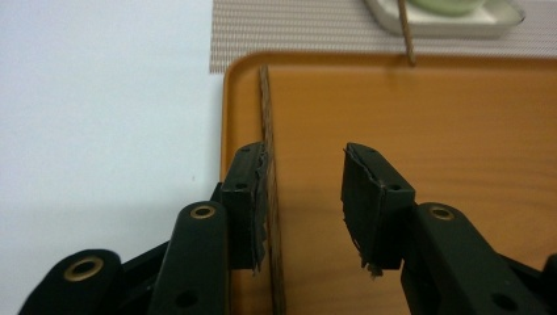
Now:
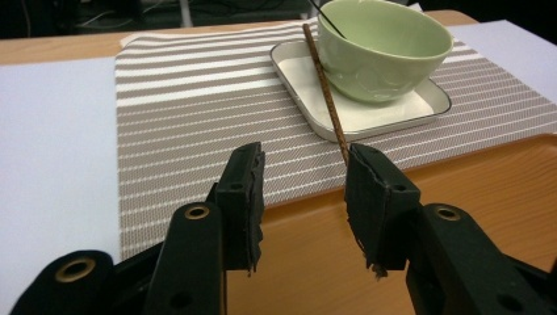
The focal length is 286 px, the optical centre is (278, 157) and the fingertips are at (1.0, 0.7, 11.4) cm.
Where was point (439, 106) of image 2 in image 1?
[510, 21]
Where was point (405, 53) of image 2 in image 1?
out of view
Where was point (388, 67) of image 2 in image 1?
out of view
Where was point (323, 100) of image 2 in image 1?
[393, 4]
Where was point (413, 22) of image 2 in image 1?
out of view
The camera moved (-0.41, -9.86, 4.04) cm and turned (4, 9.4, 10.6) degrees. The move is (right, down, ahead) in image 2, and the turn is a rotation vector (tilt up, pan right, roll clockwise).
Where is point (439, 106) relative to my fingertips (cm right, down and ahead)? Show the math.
Same point in image 1: (510, 21)
Lens distortion: small
With the camera's turn undone = (510, 21) rotated by (-4, -9.4, -10.6) degrees = (413, 26)
Parallax in y = 26 − 106 = -80 px
Pixels from centre = 26 − 157 = -131 px
Depth = (focal length × move down − pixels from centre × move ahead) / parallax = (286 × (-9.86) − (-131) × 4.04) / (-80) = (-2819.96 − (-529.24)) / (-80) = -2290.72 / (-80) = 28.6 cm
Right of the camera = (x − centre x) × depth / focal length = (439 − 278) × 28.6 / 286 = 16.1 cm
Down from the camera = (y − centre y) × depth / focal length = (106 − 157) × 28.6 / 286 = -5.1 cm
From the fingertips = (right, down, depth) − fingertips = (16.1, -5.1, 28.6) − (1.0, 0.7, 11.4) = (15.1, -5.8, 17.2) cm
Between the fingers? no
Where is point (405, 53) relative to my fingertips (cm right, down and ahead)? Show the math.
Same point in image 1: out of view, so can't triangulate
Estimated depth ≈ 30.0 cm
Right of the camera ≈ 13.4 cm
Down from the camera ≈ -11.1 cm
From the fingertips = (right, down, depth) − fingertips = (13.4, -11.1, 30.0) − (1.0, 0.7, 11.4) = (12.4, -11.8, 18.6) cm
Between the fingers? no
